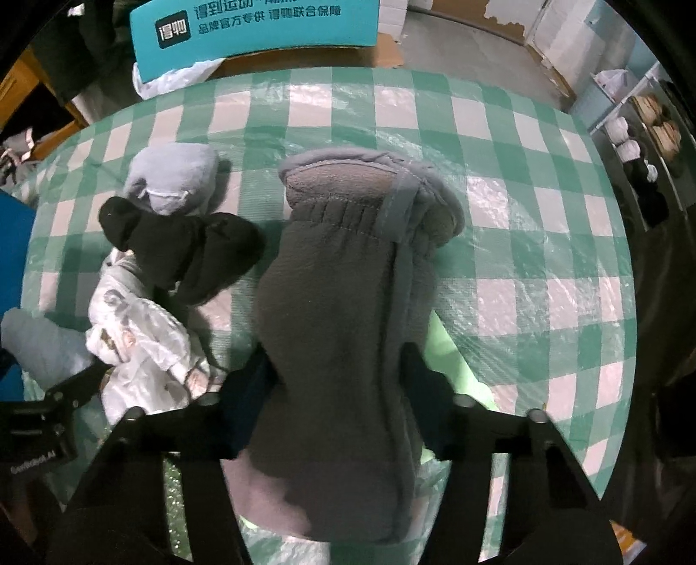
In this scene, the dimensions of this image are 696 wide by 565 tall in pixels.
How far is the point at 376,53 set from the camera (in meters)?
0.342

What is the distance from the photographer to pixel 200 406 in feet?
0.233

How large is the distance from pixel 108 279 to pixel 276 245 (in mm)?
103

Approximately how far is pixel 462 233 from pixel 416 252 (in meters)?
0.059

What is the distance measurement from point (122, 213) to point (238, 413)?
107mm

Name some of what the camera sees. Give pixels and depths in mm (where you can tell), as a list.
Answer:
- grey fleece mitten [348,304]: 109 mm
- teal box [256,31]
- white plastic bag [174,78]: 243 mm
- shelf [646,137]
- light green strip [452,348]: 143 mm

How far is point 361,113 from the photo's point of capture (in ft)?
0.517

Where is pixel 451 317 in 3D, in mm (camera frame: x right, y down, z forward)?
(67, 21, 147)

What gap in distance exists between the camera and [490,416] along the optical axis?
66 millimetres

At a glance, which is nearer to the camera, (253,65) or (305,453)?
(305,453)

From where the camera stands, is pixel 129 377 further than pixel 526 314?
No

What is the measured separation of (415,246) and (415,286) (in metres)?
0.018

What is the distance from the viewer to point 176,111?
0.156 meters

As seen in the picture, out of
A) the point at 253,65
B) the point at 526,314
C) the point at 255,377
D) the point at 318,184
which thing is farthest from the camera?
the point at 253,65

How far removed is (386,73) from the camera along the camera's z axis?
0.153 metres

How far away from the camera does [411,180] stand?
107mm

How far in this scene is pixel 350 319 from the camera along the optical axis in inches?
4.26

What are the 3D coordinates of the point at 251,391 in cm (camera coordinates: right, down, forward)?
(-3.0, 3.9, 8.5)
